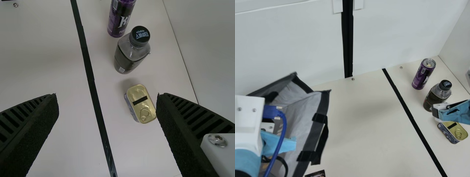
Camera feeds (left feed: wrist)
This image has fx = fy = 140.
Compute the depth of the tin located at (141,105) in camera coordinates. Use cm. 37.7 centimeters
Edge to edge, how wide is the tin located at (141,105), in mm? 62 millimeters
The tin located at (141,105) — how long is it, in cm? 10.1 centimeters
